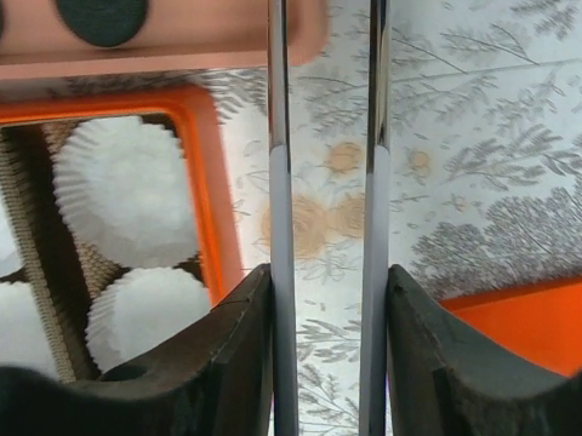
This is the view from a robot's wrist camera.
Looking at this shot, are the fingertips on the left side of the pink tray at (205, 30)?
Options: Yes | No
No
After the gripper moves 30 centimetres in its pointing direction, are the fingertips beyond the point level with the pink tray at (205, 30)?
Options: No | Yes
Yes
